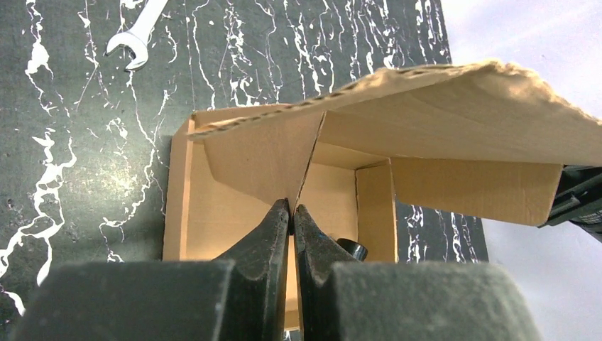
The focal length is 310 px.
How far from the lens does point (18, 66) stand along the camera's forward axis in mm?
241

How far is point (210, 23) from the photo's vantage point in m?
0.34

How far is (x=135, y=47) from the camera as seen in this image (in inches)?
11.42

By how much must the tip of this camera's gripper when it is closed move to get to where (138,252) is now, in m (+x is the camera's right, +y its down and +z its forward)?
(-0.137, 0.053, 0.122)

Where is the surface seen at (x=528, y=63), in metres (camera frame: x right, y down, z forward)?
(0.460, -0.217, 0.597)

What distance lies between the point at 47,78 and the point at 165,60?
10.1 centimetres

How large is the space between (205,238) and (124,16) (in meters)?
0.23

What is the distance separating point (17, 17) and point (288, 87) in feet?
0.87

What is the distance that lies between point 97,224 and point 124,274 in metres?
0.27

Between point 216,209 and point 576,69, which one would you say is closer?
point 216,209

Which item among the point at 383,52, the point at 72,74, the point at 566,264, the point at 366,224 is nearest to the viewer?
the point at 72,74

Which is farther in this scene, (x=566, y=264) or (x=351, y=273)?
(x=566, y=264)

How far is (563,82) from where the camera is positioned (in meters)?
0.56

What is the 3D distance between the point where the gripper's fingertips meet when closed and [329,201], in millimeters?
266

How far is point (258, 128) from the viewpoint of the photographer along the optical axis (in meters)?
0.17

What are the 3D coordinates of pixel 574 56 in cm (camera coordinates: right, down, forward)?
(50.1, -21.0, 54.4)

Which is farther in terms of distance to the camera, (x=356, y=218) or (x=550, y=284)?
(x=550, y=284)

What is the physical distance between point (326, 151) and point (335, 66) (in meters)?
0.16

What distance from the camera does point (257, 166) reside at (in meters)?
0.18

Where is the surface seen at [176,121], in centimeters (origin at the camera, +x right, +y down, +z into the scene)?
(-12.0, -5.3, 30.8)

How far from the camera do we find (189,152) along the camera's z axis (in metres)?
0.25

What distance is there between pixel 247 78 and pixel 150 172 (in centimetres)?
15.7

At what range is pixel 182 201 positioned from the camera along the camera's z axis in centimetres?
24.4

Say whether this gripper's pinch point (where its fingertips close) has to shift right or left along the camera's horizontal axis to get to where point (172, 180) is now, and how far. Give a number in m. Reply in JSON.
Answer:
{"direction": "left", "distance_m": 0.107}

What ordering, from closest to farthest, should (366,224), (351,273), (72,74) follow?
(351,273) < (72,74) < (366,224)

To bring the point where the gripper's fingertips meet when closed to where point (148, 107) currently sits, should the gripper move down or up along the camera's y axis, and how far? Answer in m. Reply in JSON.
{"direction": "up", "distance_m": 0.081}

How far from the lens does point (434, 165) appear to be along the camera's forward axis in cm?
34.9
